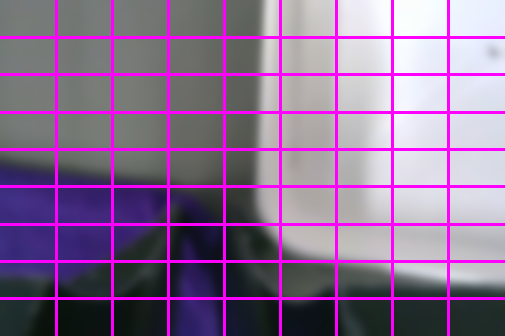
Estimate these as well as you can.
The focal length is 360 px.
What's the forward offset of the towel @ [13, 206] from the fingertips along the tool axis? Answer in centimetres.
About 3.7 cm along the axis.

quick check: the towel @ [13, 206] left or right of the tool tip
Easy: left.

